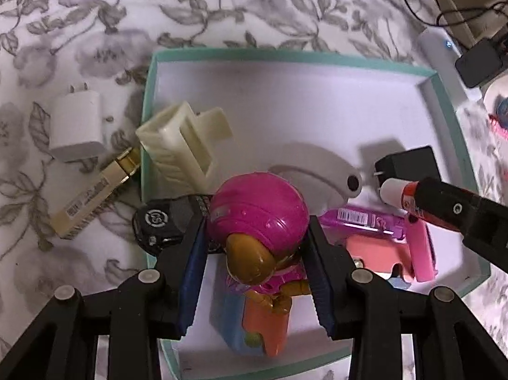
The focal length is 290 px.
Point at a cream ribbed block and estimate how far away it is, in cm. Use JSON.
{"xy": [184, 148], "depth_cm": 16.1}
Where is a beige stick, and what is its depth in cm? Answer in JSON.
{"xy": [96, 194], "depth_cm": 16.2}
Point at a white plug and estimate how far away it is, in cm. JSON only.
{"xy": [77, 127], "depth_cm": 16.8}
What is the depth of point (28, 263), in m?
0.148
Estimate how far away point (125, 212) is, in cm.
18.1
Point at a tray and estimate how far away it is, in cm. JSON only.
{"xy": [441, 94], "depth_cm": 26.2}
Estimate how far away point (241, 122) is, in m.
0.220
